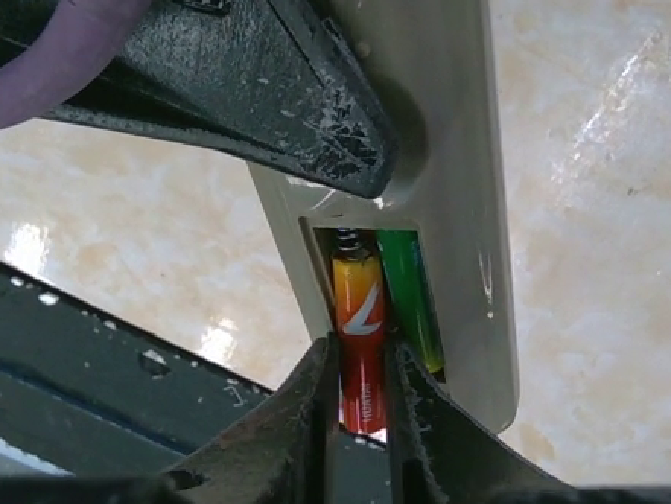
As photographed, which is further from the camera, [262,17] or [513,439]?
[513,439]

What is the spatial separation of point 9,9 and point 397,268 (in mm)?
77

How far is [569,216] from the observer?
29.1 cm

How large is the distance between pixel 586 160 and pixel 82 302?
0.265 metres

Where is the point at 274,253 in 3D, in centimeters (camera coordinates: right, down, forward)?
(-2.9, 0.1, 32.6)

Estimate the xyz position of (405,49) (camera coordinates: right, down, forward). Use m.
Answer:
(0.010, -0.030, 0.097)

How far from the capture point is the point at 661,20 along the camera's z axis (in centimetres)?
24.9

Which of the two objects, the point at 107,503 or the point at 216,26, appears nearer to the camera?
the point at 107,503

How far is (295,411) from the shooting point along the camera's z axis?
0.097 meters

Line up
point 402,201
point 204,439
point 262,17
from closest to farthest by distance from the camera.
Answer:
point 262,17 < point 402,201 < point 204,439

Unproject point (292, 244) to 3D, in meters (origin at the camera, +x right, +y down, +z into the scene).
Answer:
(-0.008, -0.002, 0.132)

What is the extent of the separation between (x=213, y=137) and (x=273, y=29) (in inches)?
0.82

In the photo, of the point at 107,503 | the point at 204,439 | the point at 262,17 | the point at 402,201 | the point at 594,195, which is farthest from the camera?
the point at 204,439

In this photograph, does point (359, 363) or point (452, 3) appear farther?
point (359, 363)

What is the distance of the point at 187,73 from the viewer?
0.100 m

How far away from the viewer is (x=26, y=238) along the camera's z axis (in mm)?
348

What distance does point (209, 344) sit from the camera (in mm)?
357

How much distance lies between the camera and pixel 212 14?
0.306 feet

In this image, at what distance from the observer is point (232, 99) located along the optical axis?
101 millimetres

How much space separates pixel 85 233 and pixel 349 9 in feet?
0.914

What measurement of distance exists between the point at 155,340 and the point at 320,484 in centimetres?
29.0

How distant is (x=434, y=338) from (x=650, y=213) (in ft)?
0.627

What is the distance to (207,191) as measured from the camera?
31.7 cm
